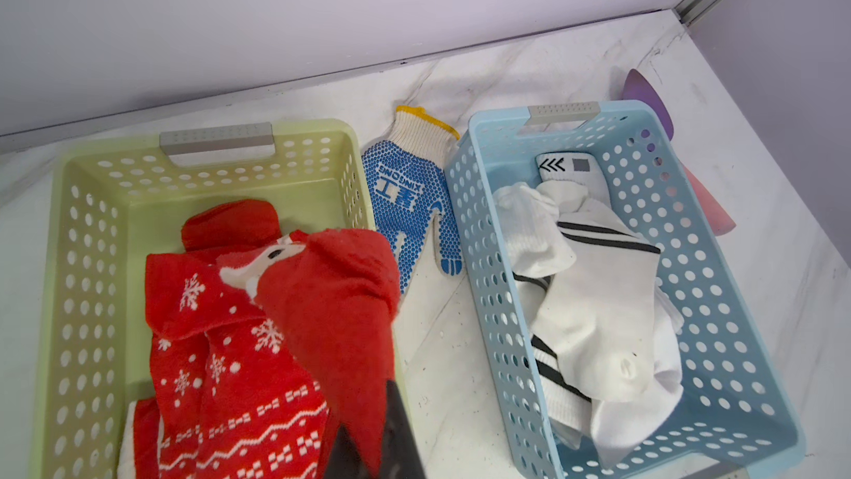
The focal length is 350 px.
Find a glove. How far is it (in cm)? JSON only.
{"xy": [405, 160], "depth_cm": 36.8}
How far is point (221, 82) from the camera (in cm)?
37.1
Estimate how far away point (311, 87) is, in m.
0.387
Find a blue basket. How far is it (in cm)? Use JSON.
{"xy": [733, 420], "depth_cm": 30.3}
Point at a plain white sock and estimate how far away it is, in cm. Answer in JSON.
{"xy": [539, 253], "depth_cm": 29.6}
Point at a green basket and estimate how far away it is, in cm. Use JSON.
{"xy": [124, 199], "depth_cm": 30.1}
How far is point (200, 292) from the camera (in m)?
0.222
